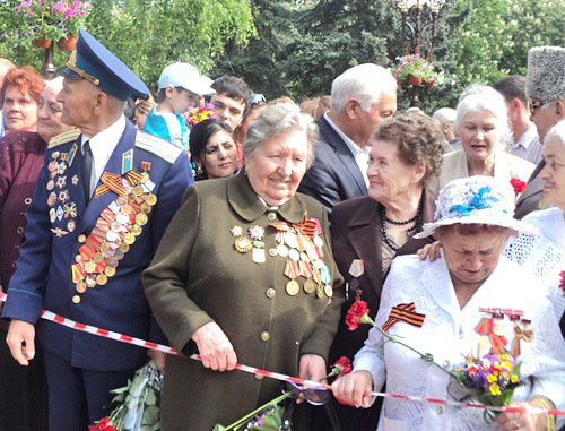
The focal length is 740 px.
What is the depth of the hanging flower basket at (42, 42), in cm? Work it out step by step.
Endpoints: (34, 41), (52, 44)
Real size ≈ 28.2 cm
Apparent size = sqrt((52 - 34)^2 + (44 - 41)^2) = 18 px
Distance from the camera = focal length * real size / apparent size = 740 * 28.2 / 18 = 1159.3 cm
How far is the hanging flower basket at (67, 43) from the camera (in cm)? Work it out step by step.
Endpoints: (57, 42), (76, 42)
Real size ≈ 30.7 cm
Apparent size = 76 - 57 = 19 px
Distance from the camera = focal length * real size / apparent size = 740 * 30.7 / 19 = 1195.7 cm
